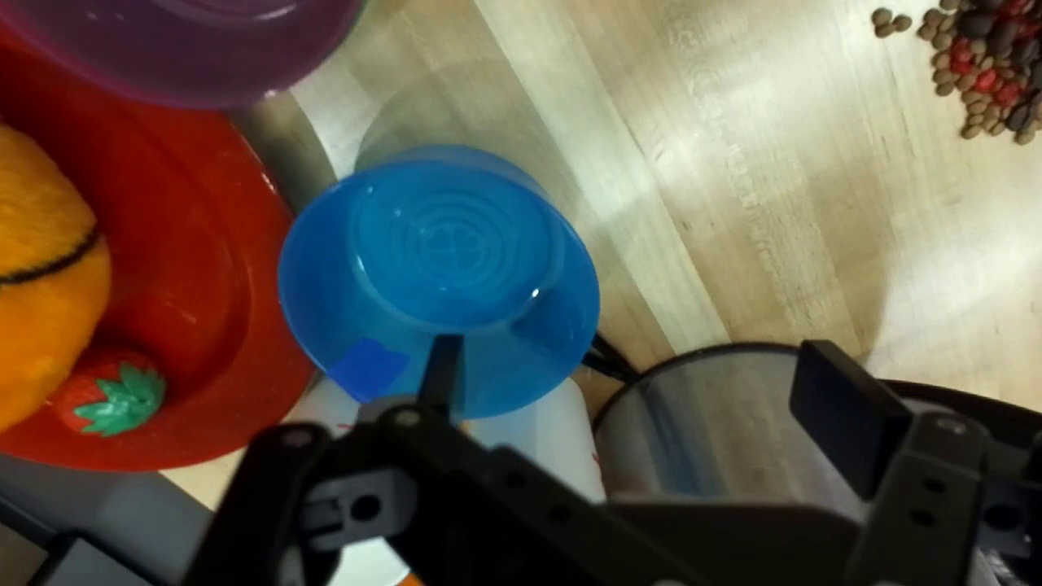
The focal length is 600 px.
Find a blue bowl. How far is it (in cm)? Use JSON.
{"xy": [432, 251], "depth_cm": 26.5}
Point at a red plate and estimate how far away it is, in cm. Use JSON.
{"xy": [164, 169], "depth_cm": 24.4}
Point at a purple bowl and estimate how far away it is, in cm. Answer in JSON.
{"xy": [186, 54], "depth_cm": 18.7}
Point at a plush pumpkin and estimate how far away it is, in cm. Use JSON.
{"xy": [55, 265], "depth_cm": 21.1}
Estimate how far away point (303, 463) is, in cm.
9.8
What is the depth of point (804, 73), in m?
0.218
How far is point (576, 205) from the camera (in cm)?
25.1
